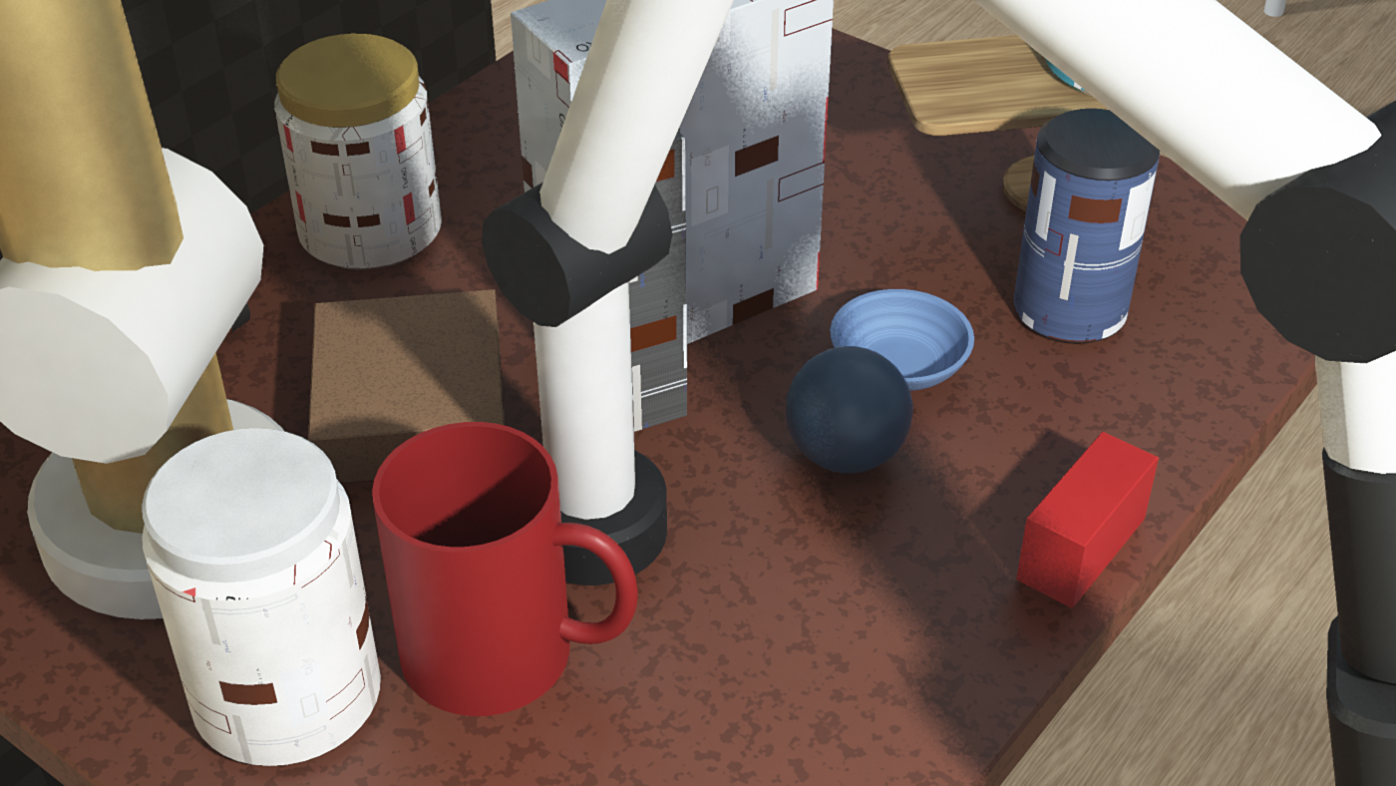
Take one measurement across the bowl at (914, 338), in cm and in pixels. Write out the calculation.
Real size ≈ 7.4 cm
Endpoints: (850, 301), (961, 365)
Apparent size = √((961 - 850)² + (365 - 301)²) = 128 px
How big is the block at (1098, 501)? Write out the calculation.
Real size ≈ 9.0 cm
Endpoints: (1030, 586), (1141, 449)
Apparent size = √((1141 - 1030)² + (586 - 449)²) = 176 px
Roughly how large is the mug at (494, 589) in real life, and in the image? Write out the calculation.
Real size ≈ 13.4 cm
Endpoints: (390, 453), (559, 674)
Apparent size = √((559 - 390)² + (674 - 453)²) = 278 px
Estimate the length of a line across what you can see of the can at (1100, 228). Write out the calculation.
Real size ≈ 6.4 cm
Endpoints: (1026, 214), (1142, 237)
Apparent size = √((1142 - 1026)² + (237 - 214)²) = 118 px
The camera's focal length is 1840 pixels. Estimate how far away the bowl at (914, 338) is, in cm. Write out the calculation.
Depth = focal length · real size / apparent size = 1840 · 7.4 / 128 = 106.4 cm
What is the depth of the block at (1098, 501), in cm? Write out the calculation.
Depth = focal length · real size / apparent size = 1840 · 9.0 / 176 = 94.1 cm
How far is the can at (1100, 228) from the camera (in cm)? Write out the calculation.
Depth = focal length · real size / apparent size = 1840 · 6.4 / 118 = 99.8 cm
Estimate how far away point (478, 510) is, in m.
0.88
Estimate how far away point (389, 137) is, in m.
1.05
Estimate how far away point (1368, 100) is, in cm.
252.0
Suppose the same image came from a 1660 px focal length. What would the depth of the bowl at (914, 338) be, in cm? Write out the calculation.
Depth = focal length · real size / apparent size = 1660 · 7.4 / 128 = 96.0 cm
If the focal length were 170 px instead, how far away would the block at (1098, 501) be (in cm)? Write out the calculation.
Depth = focal length · real size / apparent size = 170 · 9.0 / 176 = 8.7 cm
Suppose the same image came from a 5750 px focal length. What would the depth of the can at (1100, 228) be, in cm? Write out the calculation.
Depth = focal length · real size / apparent size = 5750 · 6.4 / 118 = 311.9 cm
